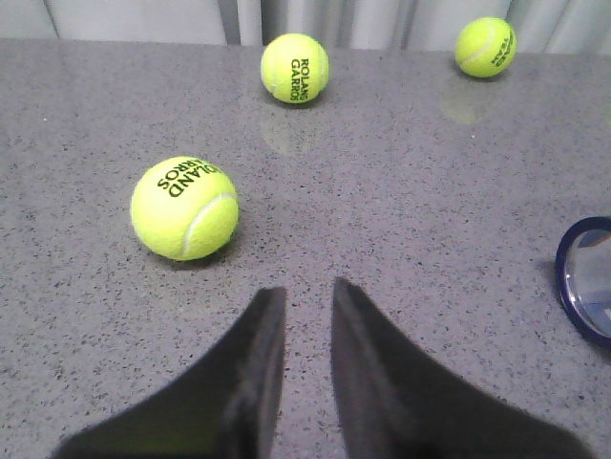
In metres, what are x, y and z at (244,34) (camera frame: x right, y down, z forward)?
(-0.076, -0.214, 0.582)

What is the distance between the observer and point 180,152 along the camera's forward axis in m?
0.42

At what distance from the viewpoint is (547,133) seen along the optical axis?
47.1 centimetres

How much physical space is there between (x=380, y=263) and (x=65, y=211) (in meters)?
0.24

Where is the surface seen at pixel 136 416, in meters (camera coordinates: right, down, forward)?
(-0.023, 0.028, 0.064)

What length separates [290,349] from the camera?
0.914 feet

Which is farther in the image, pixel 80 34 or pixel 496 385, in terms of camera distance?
pixel 80 34

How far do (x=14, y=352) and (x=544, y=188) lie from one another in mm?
407

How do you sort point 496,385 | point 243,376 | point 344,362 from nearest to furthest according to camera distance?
point 243,376 < point 344,362 < point 496,385

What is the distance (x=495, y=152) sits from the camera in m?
0.44

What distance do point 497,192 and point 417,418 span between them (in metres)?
0.37

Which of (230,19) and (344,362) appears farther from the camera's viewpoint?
(230,19)

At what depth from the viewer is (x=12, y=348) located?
0.27 meters

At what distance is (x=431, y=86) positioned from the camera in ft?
1.75

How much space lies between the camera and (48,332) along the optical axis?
279mm

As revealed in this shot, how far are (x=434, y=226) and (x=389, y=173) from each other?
0.229 feet

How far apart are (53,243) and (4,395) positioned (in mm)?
111

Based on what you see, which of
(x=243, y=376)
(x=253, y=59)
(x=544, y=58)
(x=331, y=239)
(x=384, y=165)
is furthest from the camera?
(x=544, y=58)

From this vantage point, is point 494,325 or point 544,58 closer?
point 494,325

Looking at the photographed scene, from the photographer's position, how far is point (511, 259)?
1.122 feet

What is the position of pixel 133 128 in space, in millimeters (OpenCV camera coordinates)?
(-162, -75, 441)

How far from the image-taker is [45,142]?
1.365 ft

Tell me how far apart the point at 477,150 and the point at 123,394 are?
356mm
